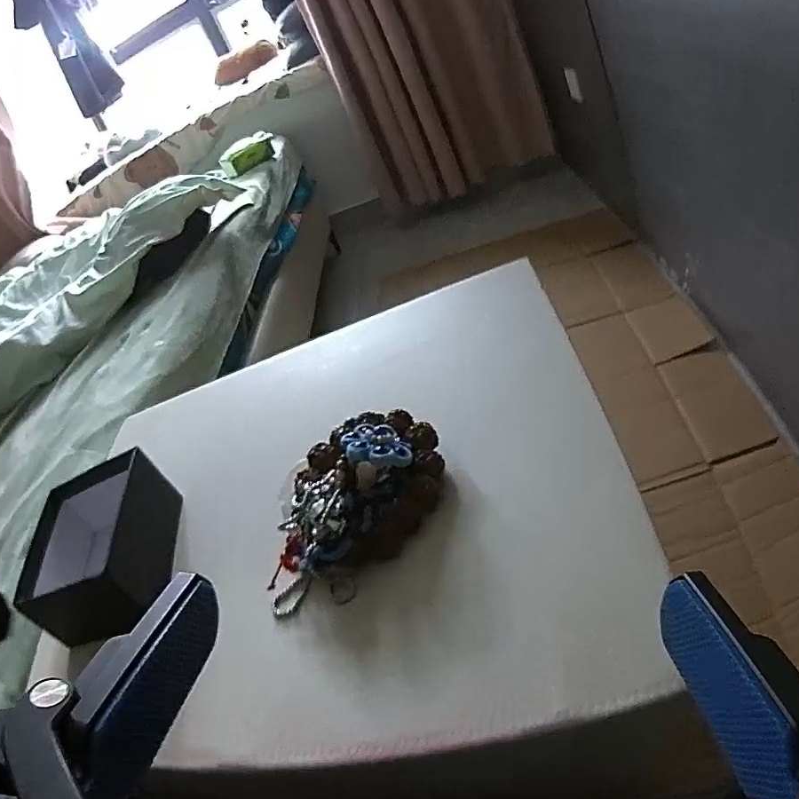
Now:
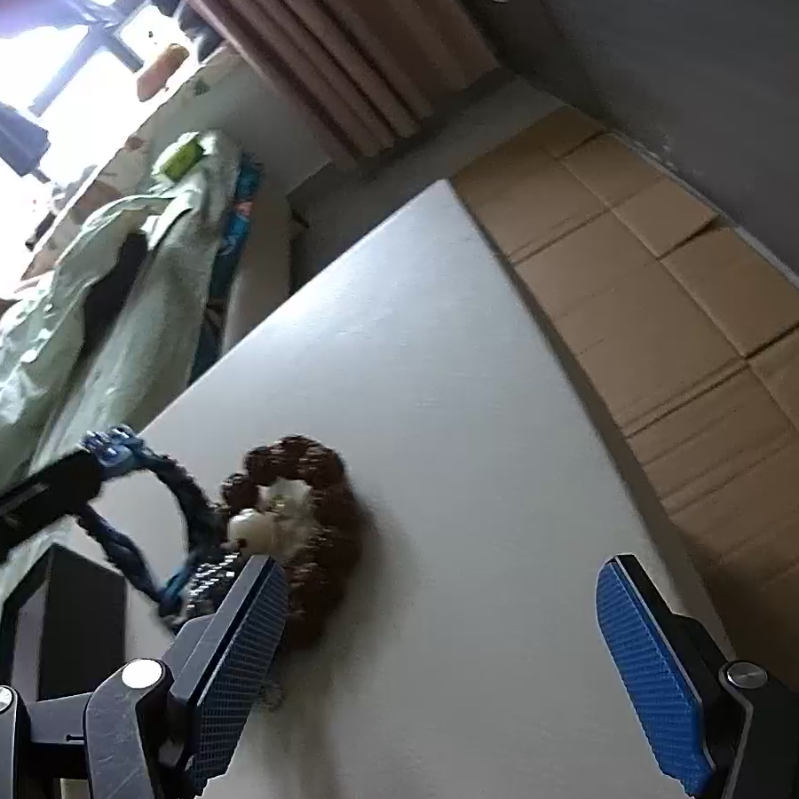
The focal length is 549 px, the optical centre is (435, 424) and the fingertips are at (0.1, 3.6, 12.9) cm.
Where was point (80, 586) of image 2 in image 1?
[150, 491]
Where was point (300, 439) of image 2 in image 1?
[406, 414]
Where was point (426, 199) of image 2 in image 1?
[513, 267]
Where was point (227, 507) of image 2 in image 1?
[335, 449]
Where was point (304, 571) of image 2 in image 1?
[401, 503]
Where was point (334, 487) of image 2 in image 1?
[434, 451]
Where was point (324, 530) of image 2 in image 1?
[424, 477]
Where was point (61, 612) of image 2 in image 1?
[134, 509]
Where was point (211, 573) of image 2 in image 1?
[321, 495]
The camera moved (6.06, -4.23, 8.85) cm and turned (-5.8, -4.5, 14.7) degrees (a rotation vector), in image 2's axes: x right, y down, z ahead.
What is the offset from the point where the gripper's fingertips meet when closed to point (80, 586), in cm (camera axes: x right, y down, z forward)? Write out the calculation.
Match in image 1: (150, 491)
Lens distortion: too large to triangulate
Estimated depth ≈ 27.4 cm
Right of the camera ≈ -21.7 cm
Down from the camera ≈ 9.9 cm
From the fingertips = (right, down, depth) − fingertips = (-21.7, 9.9, 27.4) − (0.1, 3.6, 12.9) = (-21.8, 6.3, 14.5) cm
Would closing now pinch that exact spot? no
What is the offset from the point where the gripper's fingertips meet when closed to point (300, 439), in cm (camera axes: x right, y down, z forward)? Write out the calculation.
Match in image 1: (406, 414)
Lens distortion: small
With the camera's turn undone = (406, 414) rotated by (5.8, 4.5, -14.7) degrees = (440, 361)
Parallax in x = 440 − 300 = 140 px
Pixels from centre = 440 − 435 = 5 px
Depth = (focal length × move right − pixels from centre × move ahead) / parallax = (549 × 6.06 − 5 × 8.85) / 140 = (3326.94 − 44.25) / 140 = 3282.69 / 140 = 23.4 cm
Right of the camera = (x − centre x) × depth / focal length = (300 − 435) × 23.4 / 549 = -5.8 cm
Down from the camera = (y − centre y) × depth / focal length = (439 − 424) × 23.4 / 549 = 0.6 cm
From the fingertips = (right, down, depth) − fingertips = (-5.8, 0.6, 23.4) − (0.1, 3.6, 12.9) = (-5.9, -3.0, 10.5) cm
Would closing now pinch that exact spot? no
